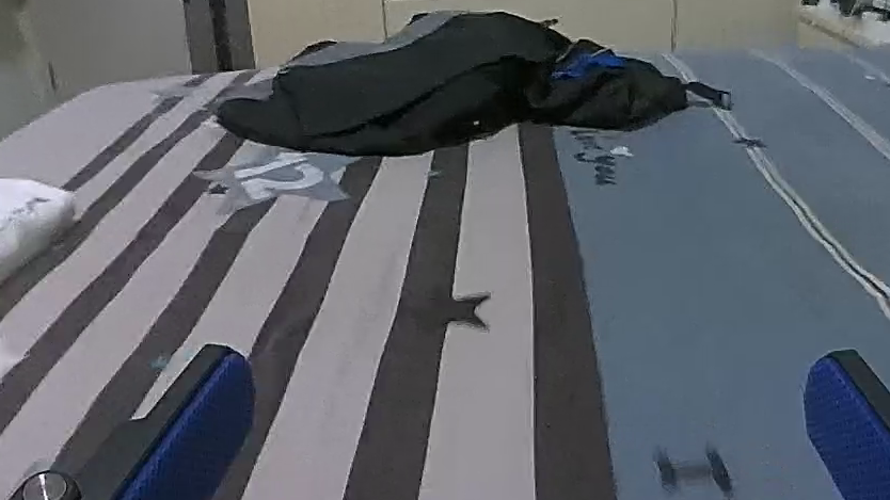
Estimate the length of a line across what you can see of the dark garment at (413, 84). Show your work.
Actual size ≈ 57.8 cm
Edges: (220, 106), (635, 59)
Size in pixels = sqrt((635 - 220)^2 + (106 - 59)^2) = 418 px
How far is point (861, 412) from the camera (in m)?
0.089
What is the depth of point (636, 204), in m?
0.621
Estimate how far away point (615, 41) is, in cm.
175.1
